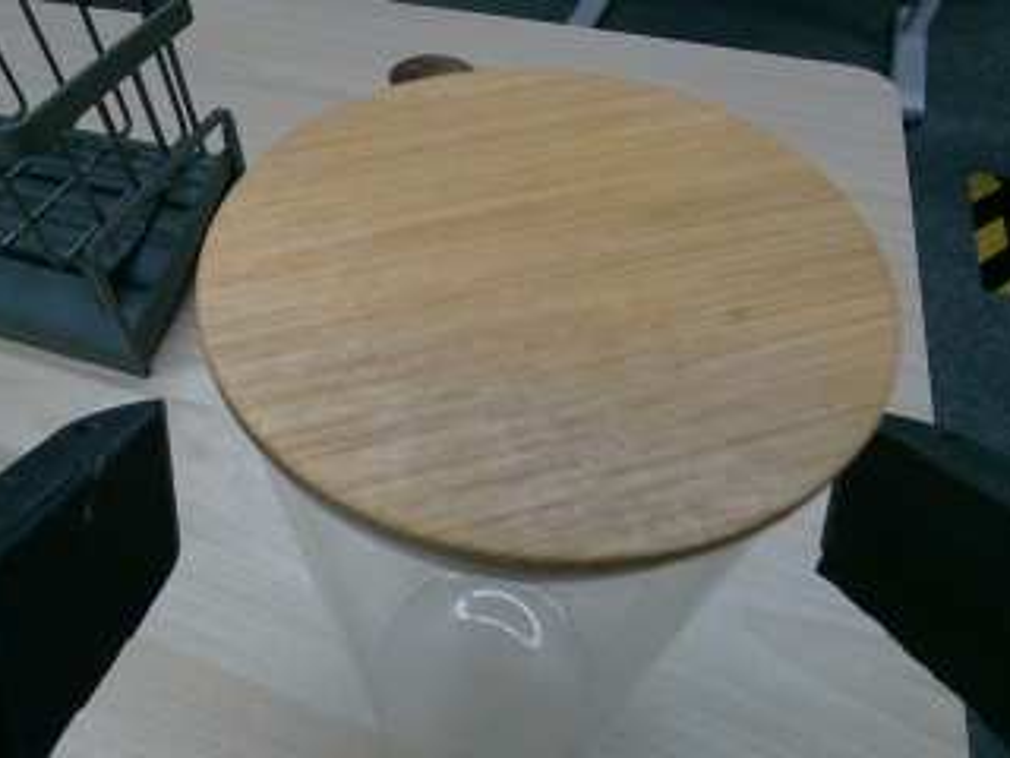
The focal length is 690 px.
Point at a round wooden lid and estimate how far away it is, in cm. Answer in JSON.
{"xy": [550, 317], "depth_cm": 6.9}
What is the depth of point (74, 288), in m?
0.266
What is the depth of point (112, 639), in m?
0.073
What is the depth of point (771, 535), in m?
0.215
